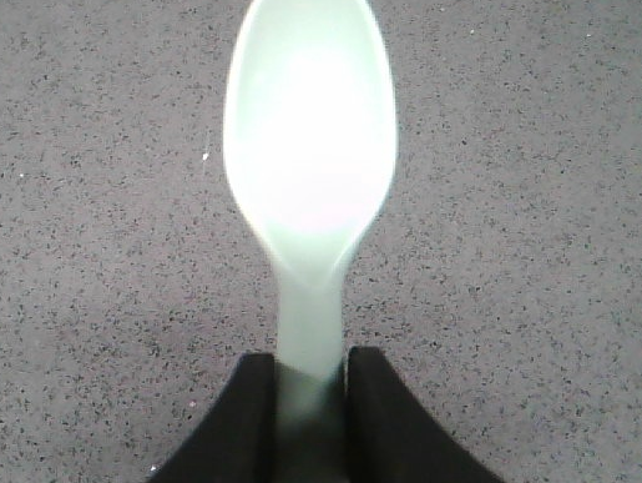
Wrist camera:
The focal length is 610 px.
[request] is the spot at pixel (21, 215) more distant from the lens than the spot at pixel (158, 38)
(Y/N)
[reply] N.
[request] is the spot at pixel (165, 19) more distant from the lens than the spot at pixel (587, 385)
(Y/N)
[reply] Y.
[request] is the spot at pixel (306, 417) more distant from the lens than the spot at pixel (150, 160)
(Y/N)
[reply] N.
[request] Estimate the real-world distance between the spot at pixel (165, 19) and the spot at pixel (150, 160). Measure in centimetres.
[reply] 11.6
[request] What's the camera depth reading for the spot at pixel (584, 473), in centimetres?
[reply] 35.2
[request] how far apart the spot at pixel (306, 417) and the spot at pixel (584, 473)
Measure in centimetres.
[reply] 29.8
